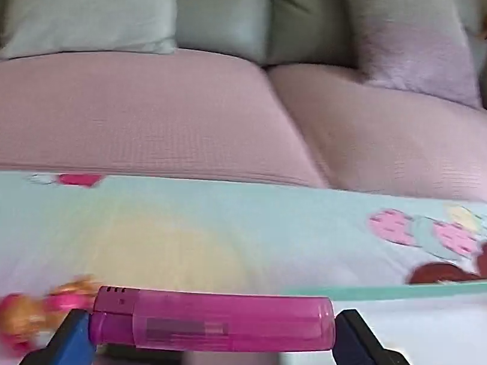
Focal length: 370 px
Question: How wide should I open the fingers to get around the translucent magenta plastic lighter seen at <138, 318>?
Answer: 1.7 cm

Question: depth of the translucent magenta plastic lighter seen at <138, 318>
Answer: 10.7 cm

